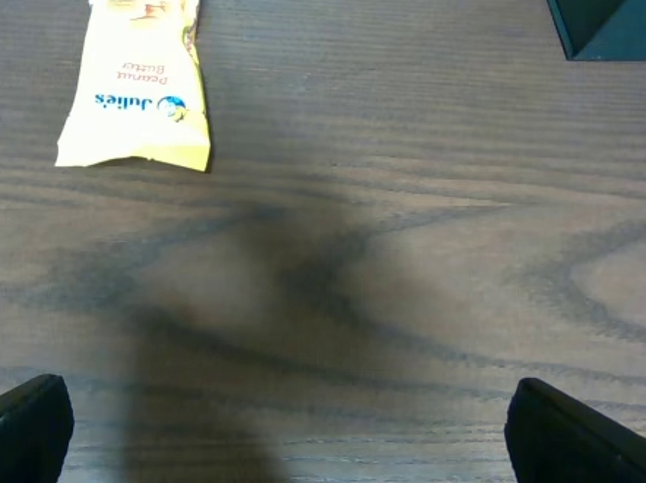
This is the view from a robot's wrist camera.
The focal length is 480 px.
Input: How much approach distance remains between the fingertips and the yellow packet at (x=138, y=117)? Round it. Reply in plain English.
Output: Along where the gripper points, the separation between its tips and the yellow packet at (x=138, y=117) is 14 centimetres.
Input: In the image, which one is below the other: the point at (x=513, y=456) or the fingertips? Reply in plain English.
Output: In the image, the point at (x=513, y=456) is below the fingertips.
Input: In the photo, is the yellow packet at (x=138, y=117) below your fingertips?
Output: No.
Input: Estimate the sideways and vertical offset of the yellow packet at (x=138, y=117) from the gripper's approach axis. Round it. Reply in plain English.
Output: To center the yellow packet at (x=138, y=117) on the tool axis, the gripper moves 6 centimetres to the left and 3 centimetres up.
